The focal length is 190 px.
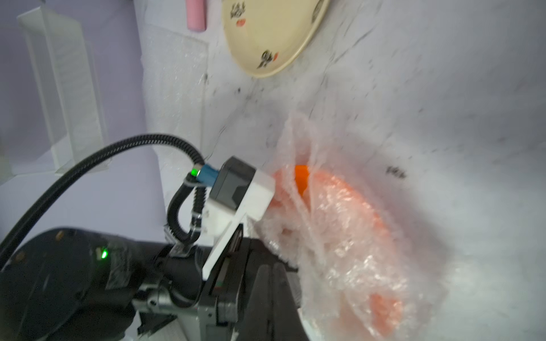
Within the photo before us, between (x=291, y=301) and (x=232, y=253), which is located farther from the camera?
(x=232, y=253)

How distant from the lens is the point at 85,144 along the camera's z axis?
48.6 cm

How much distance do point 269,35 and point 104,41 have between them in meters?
0.627

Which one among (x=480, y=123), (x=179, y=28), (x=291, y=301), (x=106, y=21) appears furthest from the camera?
(x=106, y=21)

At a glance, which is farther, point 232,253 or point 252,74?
point 252,74

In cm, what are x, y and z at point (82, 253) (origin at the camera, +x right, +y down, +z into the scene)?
(-11.4, 4.9, 11.6)

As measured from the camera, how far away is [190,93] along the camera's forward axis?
370 mm

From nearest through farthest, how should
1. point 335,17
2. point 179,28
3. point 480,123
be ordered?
1. point 480,123
2. point 335,17
3. point 179,28

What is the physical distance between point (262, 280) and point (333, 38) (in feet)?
0.566

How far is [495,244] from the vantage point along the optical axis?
10.8cm

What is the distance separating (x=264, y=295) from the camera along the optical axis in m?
0.074

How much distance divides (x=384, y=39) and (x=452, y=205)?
111mm

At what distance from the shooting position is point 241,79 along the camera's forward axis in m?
0.252

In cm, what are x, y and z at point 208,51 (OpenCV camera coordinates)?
(-9.6, -17.1, 30.2)

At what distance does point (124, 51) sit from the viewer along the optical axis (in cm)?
58.5

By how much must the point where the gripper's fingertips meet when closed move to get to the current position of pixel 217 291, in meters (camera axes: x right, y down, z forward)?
(-0.041, 0.037, 0.051)

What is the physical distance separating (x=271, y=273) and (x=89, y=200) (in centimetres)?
73.2

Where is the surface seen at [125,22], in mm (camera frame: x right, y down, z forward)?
(-435, -410, 575)

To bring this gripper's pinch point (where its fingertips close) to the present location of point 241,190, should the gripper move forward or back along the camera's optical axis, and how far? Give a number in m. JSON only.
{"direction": "forward", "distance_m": 0.056}

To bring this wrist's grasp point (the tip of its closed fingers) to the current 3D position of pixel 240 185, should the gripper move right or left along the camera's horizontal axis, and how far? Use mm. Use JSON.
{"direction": "left", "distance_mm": 23}

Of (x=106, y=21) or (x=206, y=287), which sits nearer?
(x=206, y=287)

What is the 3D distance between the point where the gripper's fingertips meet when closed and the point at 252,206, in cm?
6.3

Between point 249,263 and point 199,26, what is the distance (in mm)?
309

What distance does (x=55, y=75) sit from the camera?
1.333 ft

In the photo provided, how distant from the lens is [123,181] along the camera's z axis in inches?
24.55

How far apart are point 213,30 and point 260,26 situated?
0.116 m

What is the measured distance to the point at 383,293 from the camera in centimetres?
13.3
